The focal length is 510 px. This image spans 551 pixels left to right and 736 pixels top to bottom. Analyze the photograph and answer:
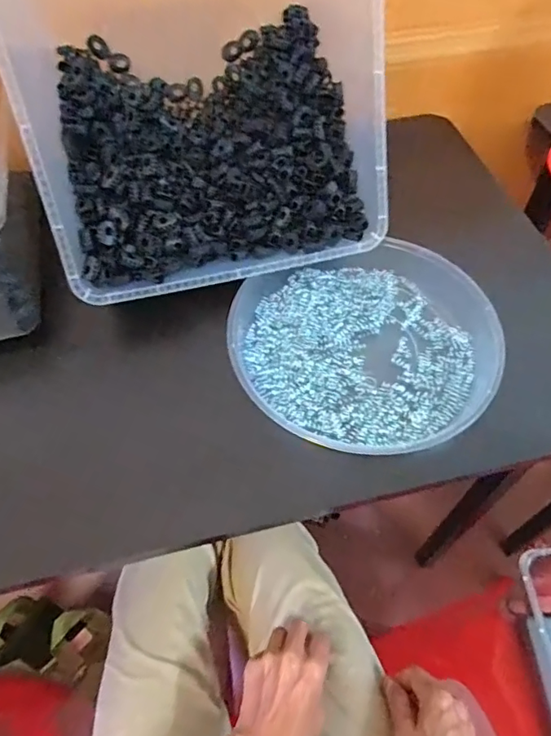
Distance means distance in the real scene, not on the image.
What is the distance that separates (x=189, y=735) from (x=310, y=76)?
2.046ft

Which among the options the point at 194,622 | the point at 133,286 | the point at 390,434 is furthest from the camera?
the point at 194,622

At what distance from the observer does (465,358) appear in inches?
18.09

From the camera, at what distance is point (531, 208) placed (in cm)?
77.7

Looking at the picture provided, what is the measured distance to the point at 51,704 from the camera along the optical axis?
2.683ft

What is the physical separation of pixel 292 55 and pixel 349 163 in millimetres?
117

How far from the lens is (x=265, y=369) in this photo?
17.68 inches

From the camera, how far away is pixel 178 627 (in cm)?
53.0

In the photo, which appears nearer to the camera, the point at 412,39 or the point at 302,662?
the point at 302,662

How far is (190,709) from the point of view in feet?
1.567

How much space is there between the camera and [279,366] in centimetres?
45.2

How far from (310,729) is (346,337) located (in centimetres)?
33.4

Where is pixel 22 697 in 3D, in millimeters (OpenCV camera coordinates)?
(-396, 515, 796)

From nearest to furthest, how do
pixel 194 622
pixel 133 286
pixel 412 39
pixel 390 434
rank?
pixel 390 434 < pixel 133 286 < pixel 194 622 < pixel 412 39

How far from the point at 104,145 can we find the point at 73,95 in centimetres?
4.7

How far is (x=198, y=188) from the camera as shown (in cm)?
49.8

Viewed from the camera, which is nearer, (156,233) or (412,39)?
(156,233)

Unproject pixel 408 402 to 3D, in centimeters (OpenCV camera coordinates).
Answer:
(11.4, 3.0, 43.4)

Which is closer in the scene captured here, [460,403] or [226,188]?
[460,403]

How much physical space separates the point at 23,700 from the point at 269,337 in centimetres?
74.6

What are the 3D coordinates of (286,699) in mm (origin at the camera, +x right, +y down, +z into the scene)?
(9, 272, 417)

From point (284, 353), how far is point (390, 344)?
10.0cm

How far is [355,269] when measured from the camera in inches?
20.75
